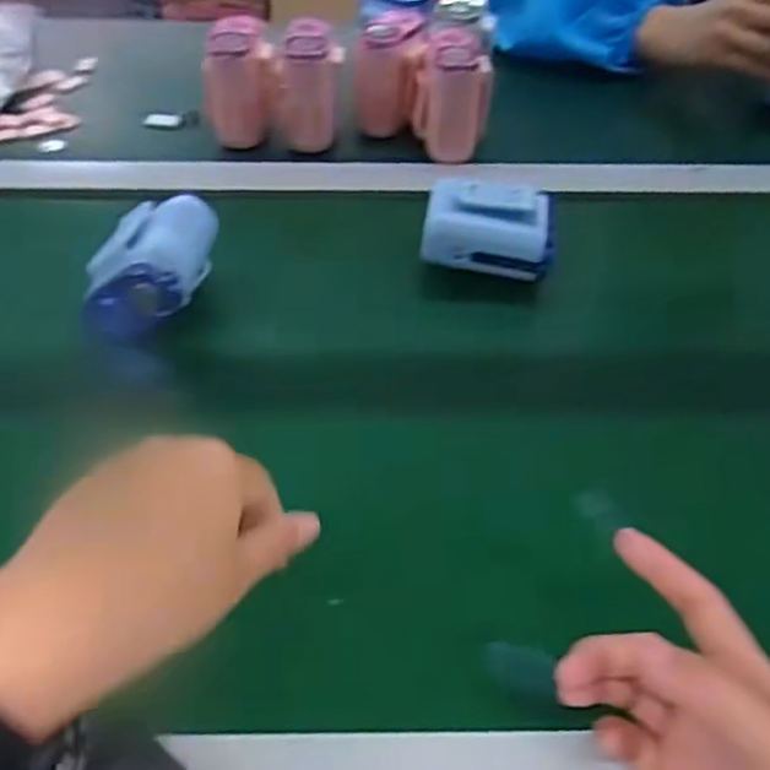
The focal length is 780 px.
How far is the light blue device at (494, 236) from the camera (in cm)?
50.5
